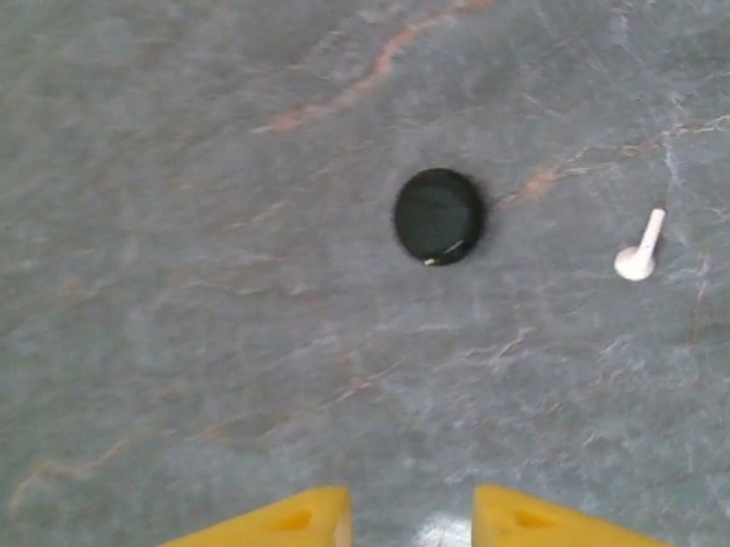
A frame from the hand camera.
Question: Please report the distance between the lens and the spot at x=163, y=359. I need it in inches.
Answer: Estimated at 18.1 in.

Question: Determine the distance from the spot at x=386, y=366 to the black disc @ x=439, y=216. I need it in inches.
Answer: Around 3.7 in, point to point.

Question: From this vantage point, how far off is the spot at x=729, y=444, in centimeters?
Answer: Roughly 26.6 cm from the viewpoint.

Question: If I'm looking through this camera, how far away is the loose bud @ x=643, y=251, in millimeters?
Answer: The loose bud @ x=643, y=251 sits about 280 mm away.

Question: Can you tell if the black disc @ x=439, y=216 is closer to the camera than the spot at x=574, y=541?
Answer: No.

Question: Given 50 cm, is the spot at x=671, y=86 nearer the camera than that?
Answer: Yes.

